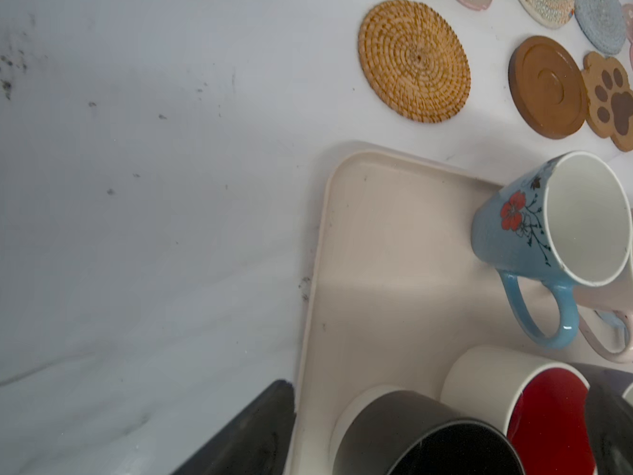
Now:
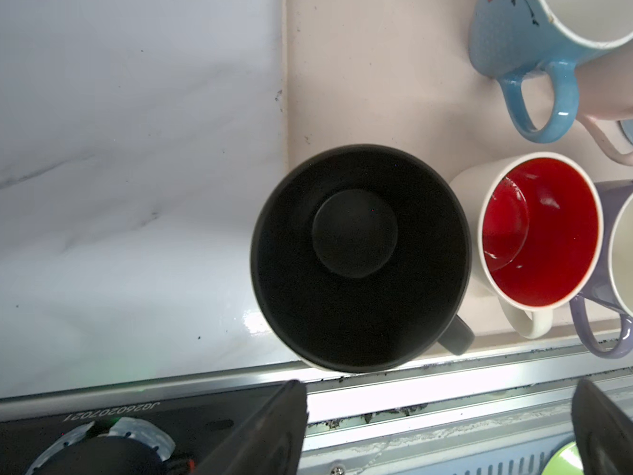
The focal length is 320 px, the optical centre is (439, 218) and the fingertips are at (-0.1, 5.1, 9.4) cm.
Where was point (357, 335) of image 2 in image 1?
out of view
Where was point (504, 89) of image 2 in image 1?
[504, 281]
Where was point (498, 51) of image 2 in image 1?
[505, 260]
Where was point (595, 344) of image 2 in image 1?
out of view
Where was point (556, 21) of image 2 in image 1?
[566, 268]
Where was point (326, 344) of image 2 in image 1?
out of view
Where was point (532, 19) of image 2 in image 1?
[545, 261]
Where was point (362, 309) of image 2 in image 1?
out of view
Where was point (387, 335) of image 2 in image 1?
out of view
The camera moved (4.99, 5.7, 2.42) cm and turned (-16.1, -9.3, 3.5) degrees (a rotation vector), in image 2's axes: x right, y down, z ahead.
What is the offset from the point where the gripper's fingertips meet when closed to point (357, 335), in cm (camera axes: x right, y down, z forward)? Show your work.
In image 1: out of view, so can't triangulate
Estimated depth ≈ 15.5 cm
Right of the camera ≈ -4.0 cm
Down from the camera ≈ 5.3 cm
From the fingertips = (right, down, depth) − fingertips = (-4.0, 5.3, 15.5) − (-0.1, 5.1, 9.4) = (-3.9, 0.2, 6.1) cm
Would the fingertips close on that exact spot? no
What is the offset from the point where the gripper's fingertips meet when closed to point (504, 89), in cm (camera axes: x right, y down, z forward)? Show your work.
In image 1: (504, 281)
Lens distortion: small, but non-square pixels can throw off triangulation
Estimated depth ≈ 22.8 cm
Right of the camera ≈ 4.6 cm
Down from the camera ≈ -8.6 cm
From the fingertips = (right, down, depth) − fingertips = (4.6, -8.6, 22.8) − (-0.1, 5.1, 9.4) = (4.7, -13.7, 13.4) cm
Would the fingertips close on that exact spot? no
